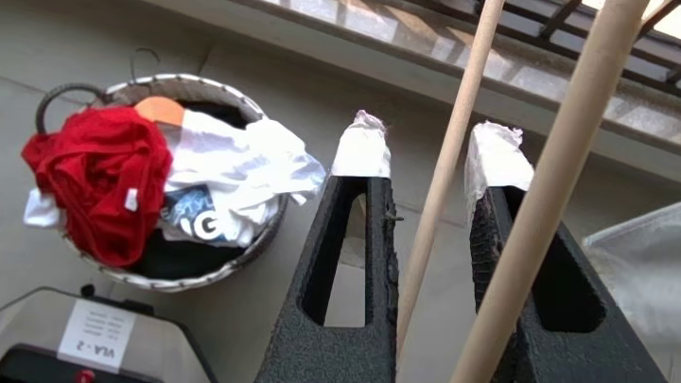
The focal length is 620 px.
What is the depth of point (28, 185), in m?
1.276
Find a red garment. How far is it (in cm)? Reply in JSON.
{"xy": [98, 181], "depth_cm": 90.9}
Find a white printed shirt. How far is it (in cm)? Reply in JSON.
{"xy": [233, 172], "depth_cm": 97.5}
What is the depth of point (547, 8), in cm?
111.1
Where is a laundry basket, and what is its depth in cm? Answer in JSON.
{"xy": [184, 278], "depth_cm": 97.1}
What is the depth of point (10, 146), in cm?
128.9
